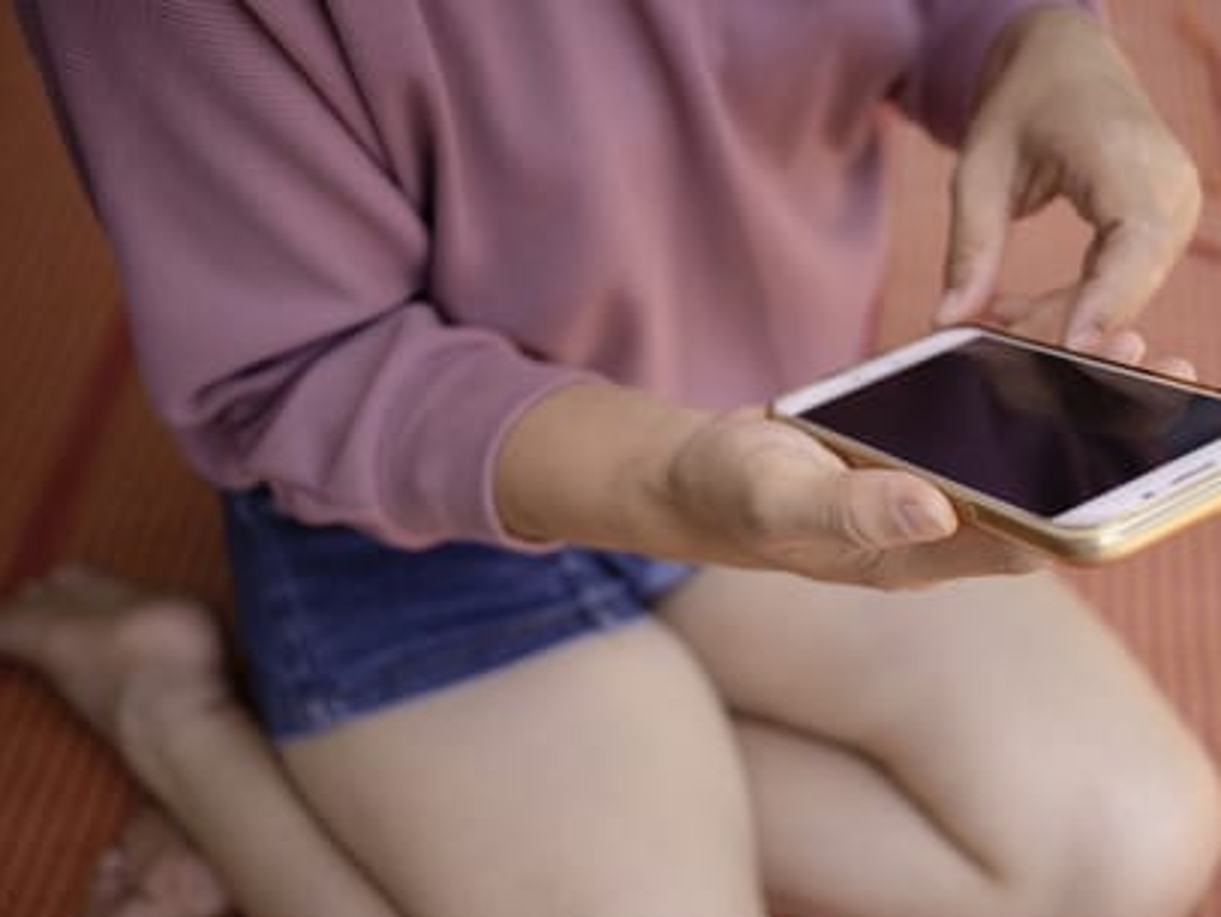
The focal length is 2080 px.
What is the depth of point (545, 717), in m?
0.72
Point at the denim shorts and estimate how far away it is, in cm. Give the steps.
Position in the image: (404, 611)
Edges: (236, 623), (687, 575)
Span in pixels = sqrt((687 - 236)^2 + (623 - 575)^2) = 454 px
True span ≈ 16.2 cm
Distance from the camera = focal length * true span / span in pixels = 2080 * 16.2 / 454 = 74.2 cm
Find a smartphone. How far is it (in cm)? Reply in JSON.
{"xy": [1054, 440], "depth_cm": 61.2}
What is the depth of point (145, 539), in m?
0.99
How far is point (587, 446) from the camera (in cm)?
64.0
